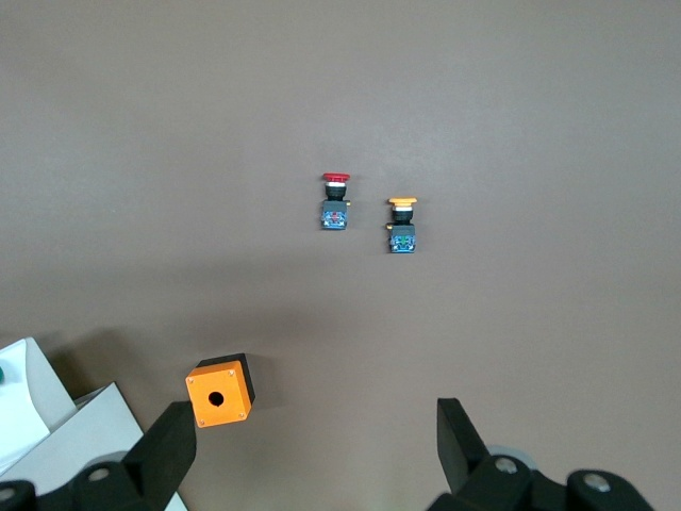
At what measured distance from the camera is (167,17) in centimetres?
55.8

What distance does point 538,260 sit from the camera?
0.610 meters

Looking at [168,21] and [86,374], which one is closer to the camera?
[168,21]

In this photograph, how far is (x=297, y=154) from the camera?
1.928 ft

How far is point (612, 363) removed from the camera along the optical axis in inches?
24.99

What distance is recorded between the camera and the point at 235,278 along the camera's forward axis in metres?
0.616

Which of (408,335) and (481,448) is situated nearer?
(481,448)

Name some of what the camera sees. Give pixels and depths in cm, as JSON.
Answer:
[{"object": "red-capped button", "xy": [335, 201], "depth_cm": 57.0}, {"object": "orange box", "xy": [220, 393], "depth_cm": 59.2}]

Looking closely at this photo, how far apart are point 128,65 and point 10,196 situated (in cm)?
26.1

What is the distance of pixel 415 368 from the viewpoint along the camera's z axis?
2.092ft

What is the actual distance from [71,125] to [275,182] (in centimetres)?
30.1

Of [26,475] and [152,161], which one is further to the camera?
[152,161]

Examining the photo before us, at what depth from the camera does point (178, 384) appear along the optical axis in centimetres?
64.2

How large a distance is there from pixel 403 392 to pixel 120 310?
0.453 meters

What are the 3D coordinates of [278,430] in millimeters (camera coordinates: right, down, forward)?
(-103, 277, 654)

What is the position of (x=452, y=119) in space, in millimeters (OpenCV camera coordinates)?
(155, -194, 579)

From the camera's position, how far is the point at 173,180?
1.949 ft

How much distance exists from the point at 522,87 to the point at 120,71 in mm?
563
